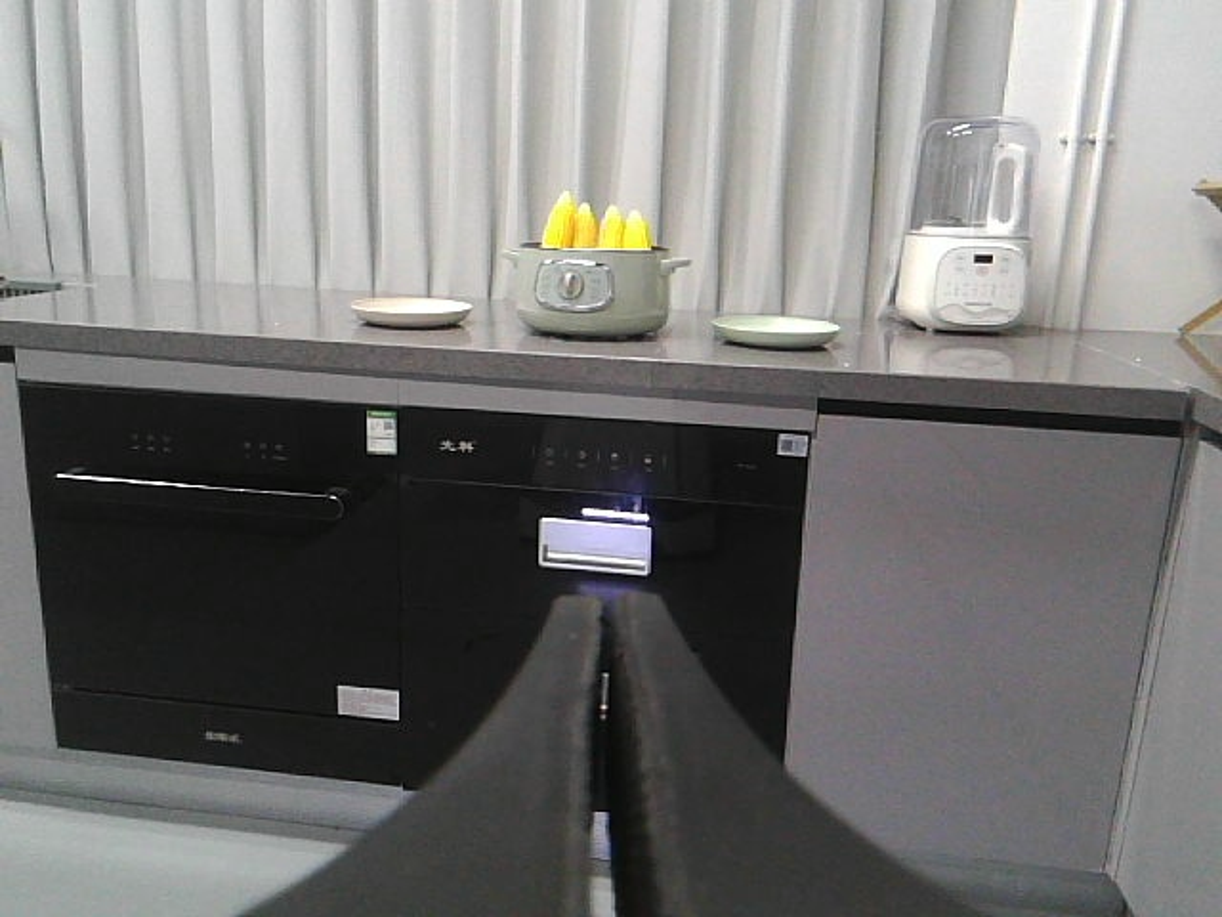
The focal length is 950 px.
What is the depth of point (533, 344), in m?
1.370
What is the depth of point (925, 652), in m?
1.353
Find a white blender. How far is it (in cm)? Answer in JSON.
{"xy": [965, 256], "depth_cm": 160.6}
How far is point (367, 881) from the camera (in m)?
0.061
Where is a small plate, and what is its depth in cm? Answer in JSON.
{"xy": [392, 310], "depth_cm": 150.9}
